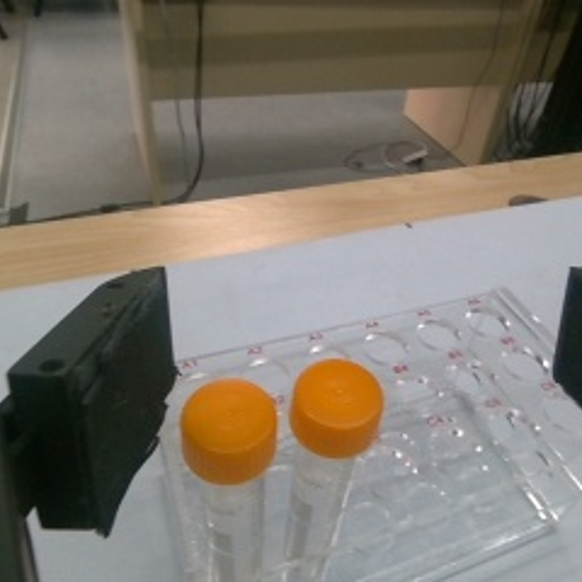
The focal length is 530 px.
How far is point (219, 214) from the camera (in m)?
0.421
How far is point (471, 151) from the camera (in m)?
1.905
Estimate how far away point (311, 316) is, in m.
0.313
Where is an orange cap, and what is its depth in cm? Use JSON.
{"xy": [229, 418], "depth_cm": 11.1}
